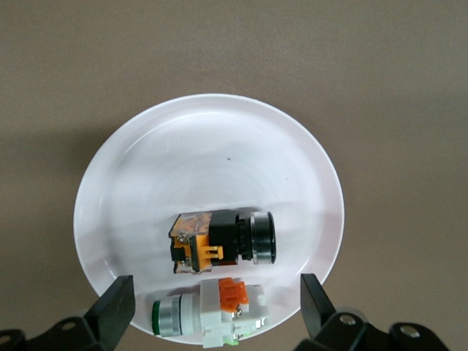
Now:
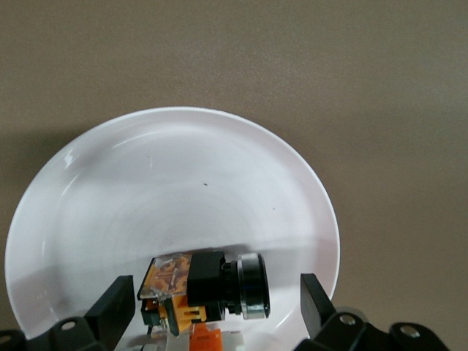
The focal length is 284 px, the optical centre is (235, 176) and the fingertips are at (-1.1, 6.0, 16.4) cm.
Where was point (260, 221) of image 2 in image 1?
[275, 188]
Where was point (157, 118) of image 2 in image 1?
[188, 104]
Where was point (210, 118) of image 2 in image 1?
[231, 102]
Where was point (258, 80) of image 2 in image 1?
[271, 69]
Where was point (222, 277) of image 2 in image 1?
[237, 227]
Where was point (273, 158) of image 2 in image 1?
[286, 135]
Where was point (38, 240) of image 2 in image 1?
[94, 208]
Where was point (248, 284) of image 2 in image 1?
[259, 235]
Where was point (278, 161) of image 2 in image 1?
[290, 138]
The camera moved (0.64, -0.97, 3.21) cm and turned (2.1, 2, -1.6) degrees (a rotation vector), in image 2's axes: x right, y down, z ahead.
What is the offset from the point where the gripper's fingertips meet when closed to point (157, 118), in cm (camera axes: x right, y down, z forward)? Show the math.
In image 1: (188, 104)
Lens distortion: small
With the camera's turn undone = (188, 104) rotated by (-2.1, -2, 1.6) degrees = (180, 113)
Parallax in x = 180 − 157 = 23 px
Pixels from centre = 180 − 235 = -55 px
Depth = (focal length × move right − pixels from centre × move ahead) / parallax = (284 × 0.64 − (-55) × 3.21) / 23 = (181.76 − (-176.55)) / 23 = 358.31 / 23 = 15.6 cm
Right of the camera = (x − centre x) × depth / focal length = (157 − 235) × 15.6 / 284 = -4.3 cm
Down from the camera = (y − centre y) × depth / focal length = (118 − 176) × 15.6 / 284 = -3.2 cm
From the fingertips = (right, down, depth) − fingertips = (-4.3, -3.2, 15.6) − (-1.1, 6.0, 16.4) = (-3.2, -9.2, -0.8) cm
Would the fingertips close on that exact spot? no
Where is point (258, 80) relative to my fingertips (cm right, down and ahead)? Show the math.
In image 1: (271, 69)
Lens distortion: small
With the camera's turn undone = (271, 69) rotated by (-2.1, -2, 1.6) degrees = (263, 82)
Parallax in x = 263 − 258 = 5 px, too small to triangulate
Depth by eye ≈ 16.4 cm
Right of the camera = (x − centre x) × depth / focal length = (258 − 235) × 16.4 / 284 = 1.3 cm
Down from the camera = (y − centre y) × depth / focal length = (80 − 176) × 16.4 / 284 = -5.5 cm
From the fingertips = (right, down, depth) − fingertips = (1.3, -5.5, 16.4) − (-1.1, 6.0, 16.4) = (2.4, -11.5, 0.0) cm
Would the fingertips close on that exact spot? no
